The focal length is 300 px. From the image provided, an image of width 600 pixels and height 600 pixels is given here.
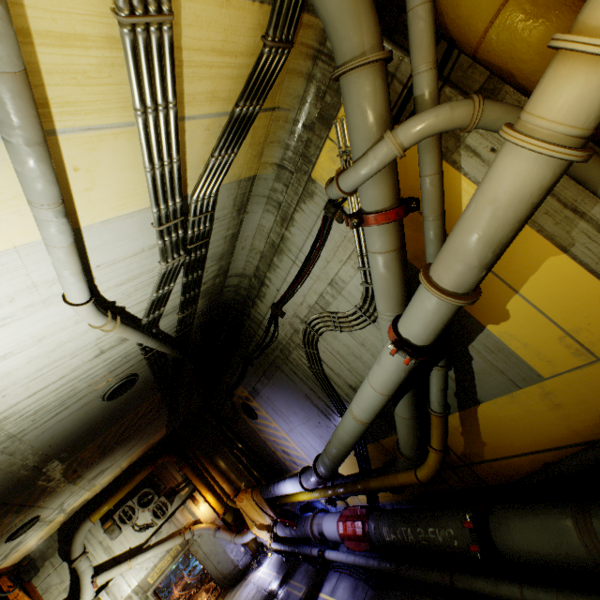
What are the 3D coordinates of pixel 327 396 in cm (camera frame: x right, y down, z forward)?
(69, 239, 746)

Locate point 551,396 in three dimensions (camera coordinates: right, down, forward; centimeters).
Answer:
(349, 133, 416)

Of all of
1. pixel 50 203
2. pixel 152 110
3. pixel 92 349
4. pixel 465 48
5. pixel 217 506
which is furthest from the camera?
pixel 217 506

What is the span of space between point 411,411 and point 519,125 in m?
4.21

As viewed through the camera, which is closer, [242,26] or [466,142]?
[242,26]

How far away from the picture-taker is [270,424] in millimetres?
10766

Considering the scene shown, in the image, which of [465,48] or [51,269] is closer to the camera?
[465,48]

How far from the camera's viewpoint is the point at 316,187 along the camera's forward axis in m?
4.85

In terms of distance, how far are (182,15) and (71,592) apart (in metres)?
18.7

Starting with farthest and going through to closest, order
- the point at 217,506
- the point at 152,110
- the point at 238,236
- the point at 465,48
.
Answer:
1. the point at 217,506
2. the point at 238,236
3. the point at 465,48
4. the point at 152,110

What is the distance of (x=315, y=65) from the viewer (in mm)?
3869

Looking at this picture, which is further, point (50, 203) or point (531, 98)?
point (50, 203)

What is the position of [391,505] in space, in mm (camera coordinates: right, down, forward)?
(2478, 5579, 8133)

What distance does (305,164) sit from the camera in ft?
15.7

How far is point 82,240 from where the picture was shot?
336 cm

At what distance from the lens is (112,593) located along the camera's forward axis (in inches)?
474

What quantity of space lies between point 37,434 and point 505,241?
8068 mm

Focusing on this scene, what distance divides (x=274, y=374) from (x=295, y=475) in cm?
303

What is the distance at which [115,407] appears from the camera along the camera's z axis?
25.2 feet

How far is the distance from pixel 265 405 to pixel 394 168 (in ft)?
28.8

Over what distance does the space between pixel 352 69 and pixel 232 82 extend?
4.33ft

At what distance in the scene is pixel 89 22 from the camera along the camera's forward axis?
211 centimetres

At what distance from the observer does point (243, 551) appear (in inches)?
557
